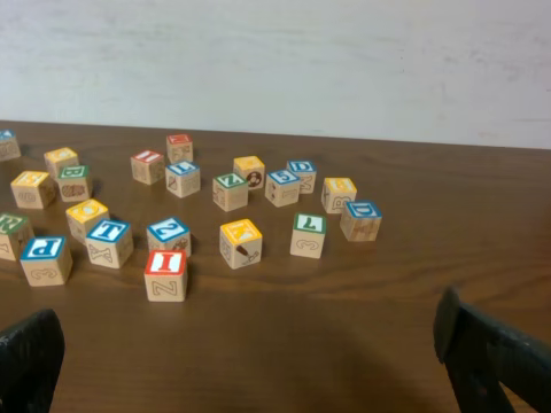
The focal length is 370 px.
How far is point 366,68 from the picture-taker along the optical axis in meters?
0.56

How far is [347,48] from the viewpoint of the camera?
549 millimetres

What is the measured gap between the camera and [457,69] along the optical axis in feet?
1.88

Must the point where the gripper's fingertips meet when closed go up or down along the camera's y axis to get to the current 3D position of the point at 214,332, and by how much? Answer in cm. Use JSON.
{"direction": "down", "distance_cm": 6.1}

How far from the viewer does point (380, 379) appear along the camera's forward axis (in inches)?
10.28

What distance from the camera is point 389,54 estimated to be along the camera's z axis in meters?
0.56

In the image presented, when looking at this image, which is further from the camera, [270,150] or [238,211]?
[270,150]

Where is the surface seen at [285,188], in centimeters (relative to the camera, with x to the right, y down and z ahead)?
(1.0, -2.0, 42.0)

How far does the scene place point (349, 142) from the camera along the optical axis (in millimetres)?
599

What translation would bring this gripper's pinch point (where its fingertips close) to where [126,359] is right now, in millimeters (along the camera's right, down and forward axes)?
(-96, 73, 158)

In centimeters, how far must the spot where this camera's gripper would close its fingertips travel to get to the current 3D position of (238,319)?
20.6

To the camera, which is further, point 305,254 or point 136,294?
point 305,254

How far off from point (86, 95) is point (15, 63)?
0.11 metres

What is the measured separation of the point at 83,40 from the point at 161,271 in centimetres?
42.2

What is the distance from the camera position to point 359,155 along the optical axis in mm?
564

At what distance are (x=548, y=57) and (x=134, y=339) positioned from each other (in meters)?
0.67

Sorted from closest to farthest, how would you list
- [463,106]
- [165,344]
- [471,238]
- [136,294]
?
[165,344]
[136,294]
[471,238]
[463,106]

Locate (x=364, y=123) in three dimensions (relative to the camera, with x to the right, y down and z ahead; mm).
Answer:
(141, -134, 611)

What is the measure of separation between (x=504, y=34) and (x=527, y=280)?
1.240 feet

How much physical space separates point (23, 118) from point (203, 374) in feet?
1.81

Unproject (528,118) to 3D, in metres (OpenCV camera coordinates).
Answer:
(0.400, -0.140, 0.622)

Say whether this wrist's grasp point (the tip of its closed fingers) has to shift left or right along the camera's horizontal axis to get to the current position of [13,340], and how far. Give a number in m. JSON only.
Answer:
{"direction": "left", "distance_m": 0.045}

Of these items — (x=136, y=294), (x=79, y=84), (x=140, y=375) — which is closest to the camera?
(x=140, y=375)

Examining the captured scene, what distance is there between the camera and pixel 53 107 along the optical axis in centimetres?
56.9

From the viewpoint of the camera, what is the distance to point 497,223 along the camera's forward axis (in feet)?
1.44

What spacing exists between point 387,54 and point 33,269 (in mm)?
526
